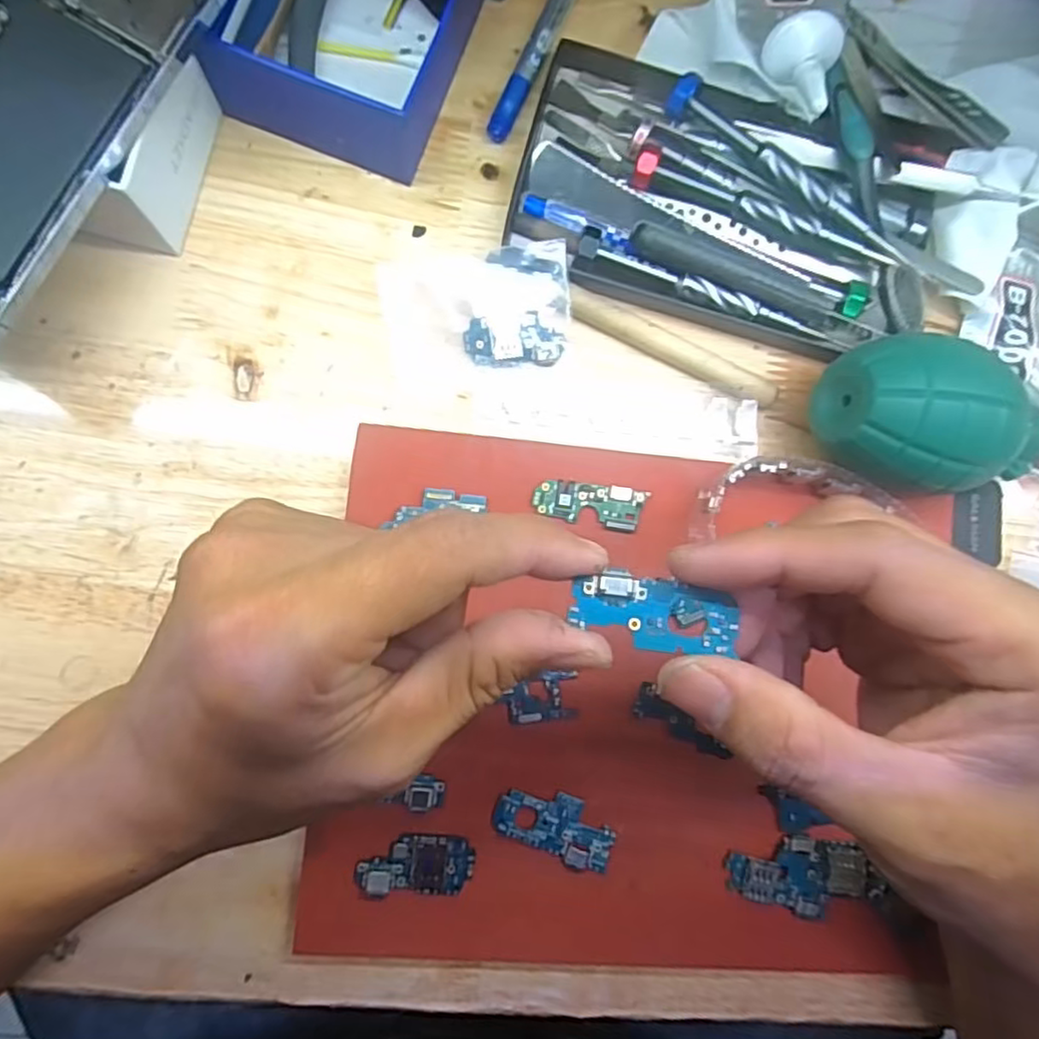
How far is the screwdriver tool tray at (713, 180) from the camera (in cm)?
27.0
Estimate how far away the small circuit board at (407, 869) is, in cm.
23.7
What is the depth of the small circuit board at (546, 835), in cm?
24.5
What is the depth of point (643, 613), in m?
0.162
